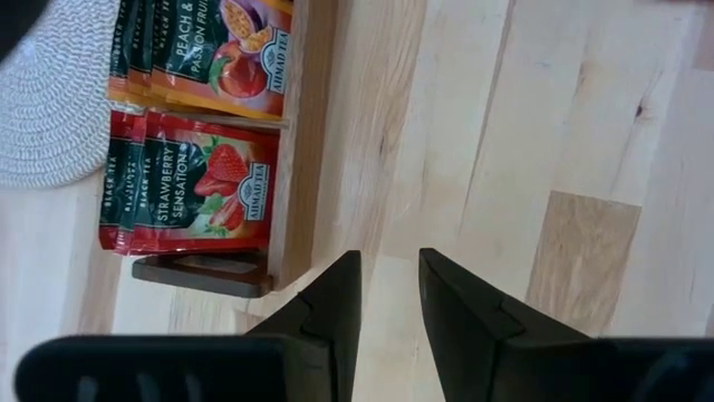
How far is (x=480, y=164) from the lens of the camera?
20.4 cm

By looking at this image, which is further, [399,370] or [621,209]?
[399,370]

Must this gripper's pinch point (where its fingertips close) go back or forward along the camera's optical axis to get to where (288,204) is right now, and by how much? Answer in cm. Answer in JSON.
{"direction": "forward", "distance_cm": 6.7}

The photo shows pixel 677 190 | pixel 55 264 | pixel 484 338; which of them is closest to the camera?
pixel 484 338

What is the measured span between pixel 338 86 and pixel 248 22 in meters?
0.061

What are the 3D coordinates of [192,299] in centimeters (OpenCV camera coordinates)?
(-11.2, 6.4, 24.2)

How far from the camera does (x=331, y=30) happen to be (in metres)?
0.209

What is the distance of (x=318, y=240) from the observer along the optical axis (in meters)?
0.224

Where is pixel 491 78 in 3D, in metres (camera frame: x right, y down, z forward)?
(0.074, -0.070, 0.201)

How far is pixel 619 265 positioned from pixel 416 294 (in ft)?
0.363

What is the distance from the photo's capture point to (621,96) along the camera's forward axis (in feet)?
0.621

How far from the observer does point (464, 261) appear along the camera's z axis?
0.208 metres

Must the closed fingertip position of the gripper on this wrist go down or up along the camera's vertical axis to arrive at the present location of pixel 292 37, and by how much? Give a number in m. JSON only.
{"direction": "up", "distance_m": 0.099}

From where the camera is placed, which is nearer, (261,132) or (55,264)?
(261,132)

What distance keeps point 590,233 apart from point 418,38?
0.145 m

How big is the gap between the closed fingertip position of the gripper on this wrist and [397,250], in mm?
107

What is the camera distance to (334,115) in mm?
219

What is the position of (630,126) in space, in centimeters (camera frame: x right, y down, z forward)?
(14.4, -4.1, 18.9)

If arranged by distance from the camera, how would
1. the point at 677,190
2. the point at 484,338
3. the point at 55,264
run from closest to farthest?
the point at 484,338 < the point at 677,190 < the point at 55,264

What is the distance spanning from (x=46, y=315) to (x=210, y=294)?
13.7cm

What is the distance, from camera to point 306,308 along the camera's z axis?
0.226 ft

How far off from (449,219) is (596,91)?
0.340ft

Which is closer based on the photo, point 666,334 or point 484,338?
point 484,338

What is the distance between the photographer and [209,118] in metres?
0.179

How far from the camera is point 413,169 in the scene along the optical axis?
0.694 feet

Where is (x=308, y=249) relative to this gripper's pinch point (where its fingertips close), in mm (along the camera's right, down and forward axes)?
(-40, 8, 106)

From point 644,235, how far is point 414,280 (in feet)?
0.410
